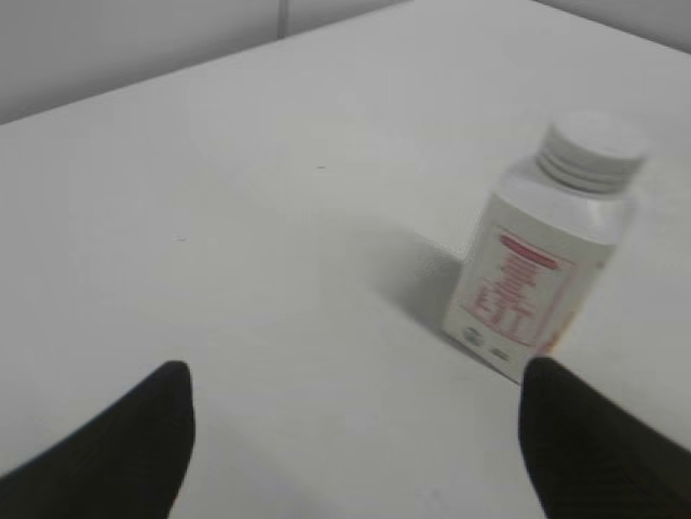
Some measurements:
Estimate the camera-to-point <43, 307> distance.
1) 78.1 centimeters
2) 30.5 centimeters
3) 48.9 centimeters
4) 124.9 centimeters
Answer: 2
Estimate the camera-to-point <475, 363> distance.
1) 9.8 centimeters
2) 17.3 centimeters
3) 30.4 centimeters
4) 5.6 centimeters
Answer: 3
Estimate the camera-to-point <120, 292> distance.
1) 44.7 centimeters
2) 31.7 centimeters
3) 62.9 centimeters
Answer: 2
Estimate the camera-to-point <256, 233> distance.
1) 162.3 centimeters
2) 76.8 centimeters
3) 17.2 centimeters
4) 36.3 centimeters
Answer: 4
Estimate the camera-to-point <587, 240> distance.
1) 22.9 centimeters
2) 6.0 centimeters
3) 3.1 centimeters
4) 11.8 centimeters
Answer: 1
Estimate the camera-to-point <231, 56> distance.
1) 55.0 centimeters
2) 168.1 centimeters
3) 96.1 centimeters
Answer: 1
